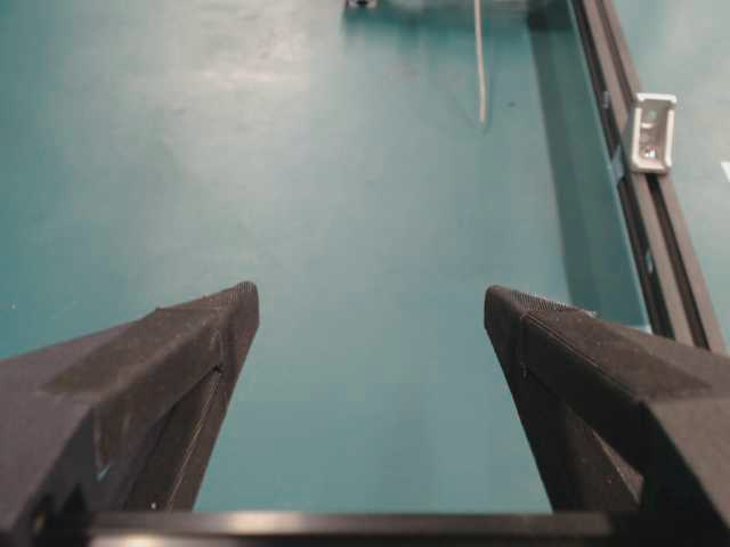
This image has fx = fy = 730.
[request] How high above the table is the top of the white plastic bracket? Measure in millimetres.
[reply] 65
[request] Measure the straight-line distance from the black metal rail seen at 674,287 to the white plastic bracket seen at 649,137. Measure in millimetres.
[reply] 86
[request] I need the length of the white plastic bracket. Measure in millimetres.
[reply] 38
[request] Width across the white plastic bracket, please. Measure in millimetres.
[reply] 22
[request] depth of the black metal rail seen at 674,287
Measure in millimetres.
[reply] 327
